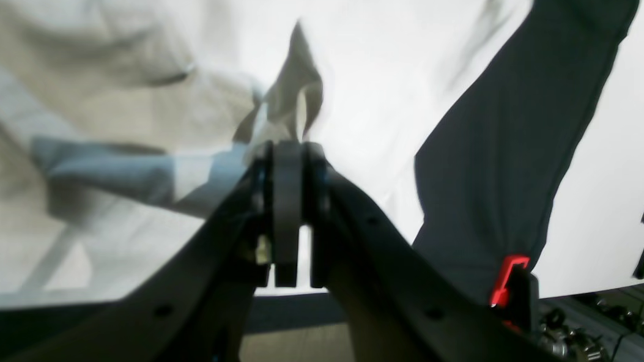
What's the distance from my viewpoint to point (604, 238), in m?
0.455 meters.
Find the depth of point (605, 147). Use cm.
37.7 centimeters.
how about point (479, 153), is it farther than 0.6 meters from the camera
Nope.
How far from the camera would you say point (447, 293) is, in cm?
6.3 centimeters.
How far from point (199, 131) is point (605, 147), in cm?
42.0 centimeters.
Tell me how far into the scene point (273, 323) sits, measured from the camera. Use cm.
22.4 centimeters.
